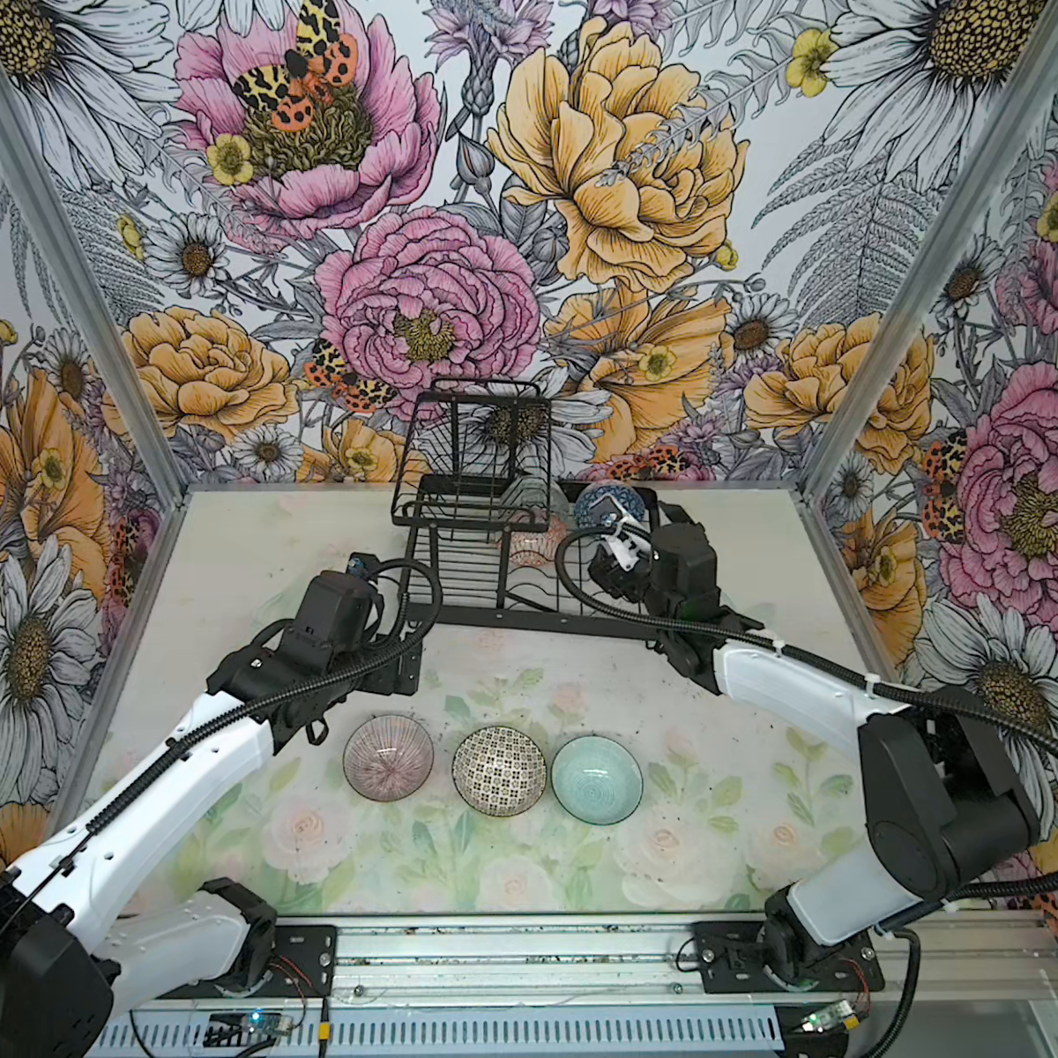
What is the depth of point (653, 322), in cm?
103.0
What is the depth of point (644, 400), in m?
1.139
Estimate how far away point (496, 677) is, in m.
0.990
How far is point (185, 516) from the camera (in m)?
1.202
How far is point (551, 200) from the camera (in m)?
0.896
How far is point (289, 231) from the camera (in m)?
0.921
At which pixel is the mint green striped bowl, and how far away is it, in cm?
(596, 778), 87.4 cm
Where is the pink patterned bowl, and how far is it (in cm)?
(389, 756), 89.6 cm
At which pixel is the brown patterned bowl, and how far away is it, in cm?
(497, 771), 88.6 cm
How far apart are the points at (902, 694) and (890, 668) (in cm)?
64.4
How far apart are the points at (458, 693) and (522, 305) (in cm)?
58.4
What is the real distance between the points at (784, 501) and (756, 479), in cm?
7.3
